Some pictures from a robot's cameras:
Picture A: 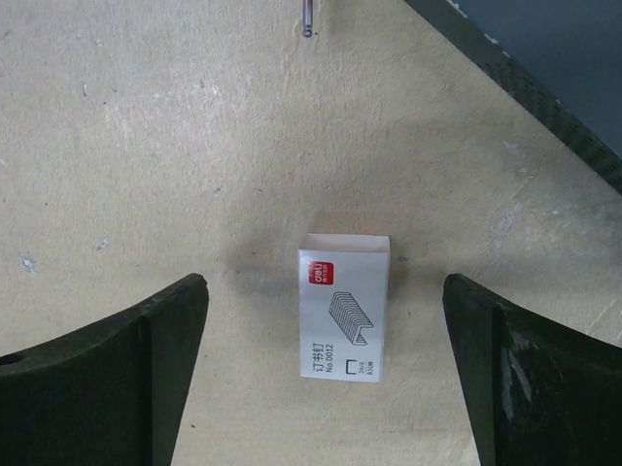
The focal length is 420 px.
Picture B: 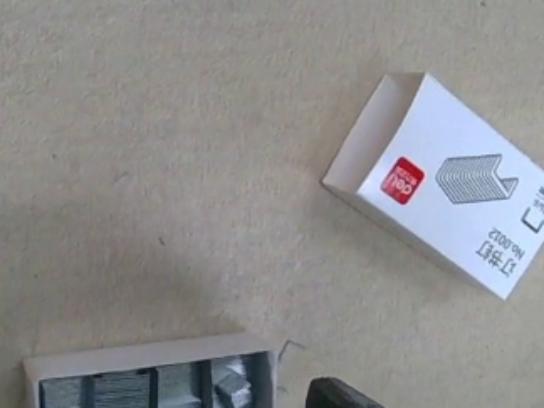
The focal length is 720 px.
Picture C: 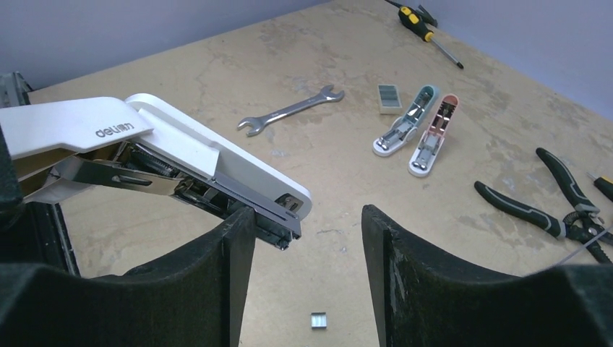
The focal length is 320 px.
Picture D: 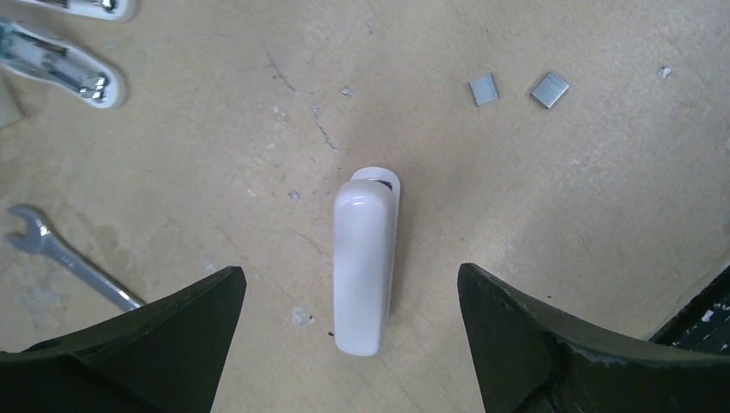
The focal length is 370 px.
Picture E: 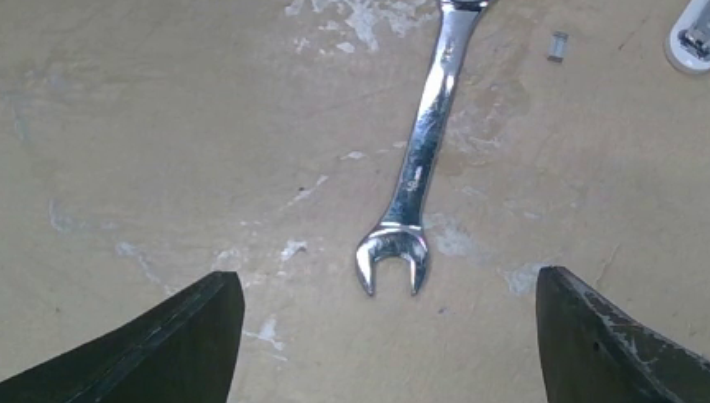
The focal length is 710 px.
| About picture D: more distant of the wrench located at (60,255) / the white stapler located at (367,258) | wrench |
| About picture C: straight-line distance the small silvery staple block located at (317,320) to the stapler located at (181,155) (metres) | 0.223 |
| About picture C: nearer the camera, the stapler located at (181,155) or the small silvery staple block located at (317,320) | stapler |
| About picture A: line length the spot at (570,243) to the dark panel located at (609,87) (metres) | 0.072 |
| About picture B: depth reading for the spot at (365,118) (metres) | 0.176 |
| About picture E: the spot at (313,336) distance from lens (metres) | 0.321 |
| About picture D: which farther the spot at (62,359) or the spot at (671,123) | spot at (671,123) |
